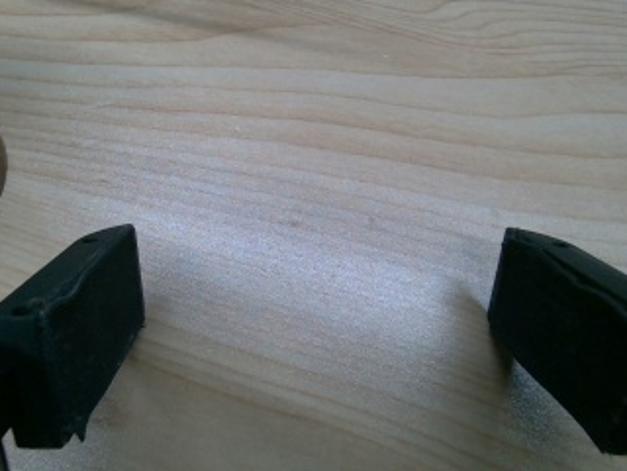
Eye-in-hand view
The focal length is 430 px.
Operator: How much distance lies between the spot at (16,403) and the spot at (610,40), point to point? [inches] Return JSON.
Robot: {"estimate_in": 7.6}
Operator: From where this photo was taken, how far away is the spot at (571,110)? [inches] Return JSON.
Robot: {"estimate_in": 5.4}
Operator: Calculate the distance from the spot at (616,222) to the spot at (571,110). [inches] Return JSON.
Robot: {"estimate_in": 1.5}
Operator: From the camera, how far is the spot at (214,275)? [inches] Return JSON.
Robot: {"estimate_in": 4.1}
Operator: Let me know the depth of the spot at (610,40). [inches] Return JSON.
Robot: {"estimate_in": 6.0}
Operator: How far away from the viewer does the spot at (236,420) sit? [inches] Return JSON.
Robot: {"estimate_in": 3.5}
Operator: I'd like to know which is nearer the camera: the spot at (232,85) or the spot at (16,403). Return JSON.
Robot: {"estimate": "spot at (16,403)"}
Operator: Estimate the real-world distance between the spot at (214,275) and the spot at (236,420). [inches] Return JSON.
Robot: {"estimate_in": 1.3}
